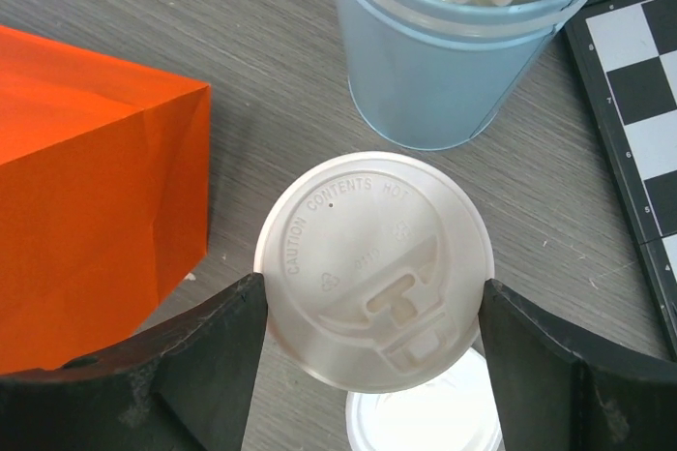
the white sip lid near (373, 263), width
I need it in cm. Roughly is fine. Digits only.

8

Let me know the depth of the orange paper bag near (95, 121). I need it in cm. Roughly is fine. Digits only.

15

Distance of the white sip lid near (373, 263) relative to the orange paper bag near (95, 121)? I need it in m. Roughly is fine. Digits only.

0.12

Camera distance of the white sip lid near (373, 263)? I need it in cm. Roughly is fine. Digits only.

14

